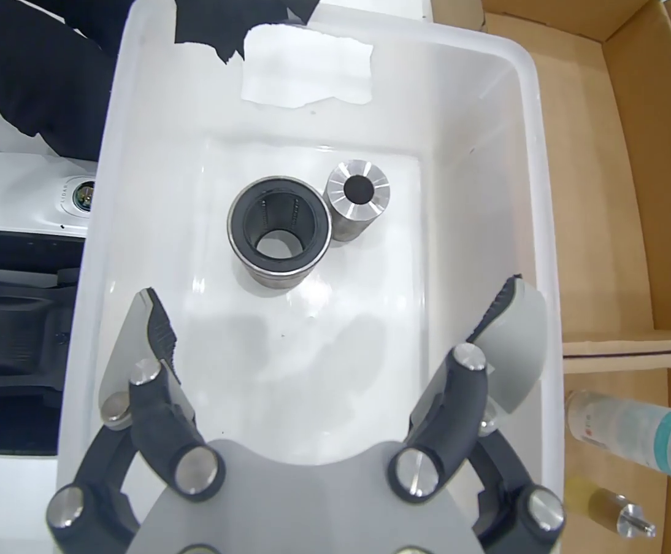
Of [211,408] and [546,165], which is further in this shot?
[211,408]

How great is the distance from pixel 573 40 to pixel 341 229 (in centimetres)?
33.8

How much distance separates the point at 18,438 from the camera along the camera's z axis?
1.195ft

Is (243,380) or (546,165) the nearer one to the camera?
(546,165)

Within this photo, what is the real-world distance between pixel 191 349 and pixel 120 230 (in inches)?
3.99

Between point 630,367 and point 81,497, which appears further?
point 630,367

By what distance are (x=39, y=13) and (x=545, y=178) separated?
0.56 metres

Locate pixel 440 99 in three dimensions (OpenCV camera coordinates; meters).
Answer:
(0.065, -0.110, 0.177)

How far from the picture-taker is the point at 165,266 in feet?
0.61

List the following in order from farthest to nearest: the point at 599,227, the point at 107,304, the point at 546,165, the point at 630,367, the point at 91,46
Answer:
1. the point at 91,46
2. the point at 599,227
3. the point at 630,367
4. the point at 546,165
5. the point at 107,304

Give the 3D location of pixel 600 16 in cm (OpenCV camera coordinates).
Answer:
(26.5, -25.7, 25.9)

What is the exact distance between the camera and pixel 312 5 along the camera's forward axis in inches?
4.85

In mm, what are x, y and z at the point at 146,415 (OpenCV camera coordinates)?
(-47, 35, 70)

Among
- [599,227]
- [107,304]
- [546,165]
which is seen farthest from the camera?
[599,227]

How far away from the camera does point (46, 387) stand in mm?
434

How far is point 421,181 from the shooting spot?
233mm

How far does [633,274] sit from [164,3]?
1.282 feet

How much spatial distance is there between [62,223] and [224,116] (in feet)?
1.18

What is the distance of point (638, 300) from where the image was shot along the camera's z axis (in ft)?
0.83

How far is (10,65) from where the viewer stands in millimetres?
279

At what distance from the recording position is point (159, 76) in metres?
0.14

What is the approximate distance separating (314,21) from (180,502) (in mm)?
180

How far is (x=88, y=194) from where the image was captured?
1.241 feet
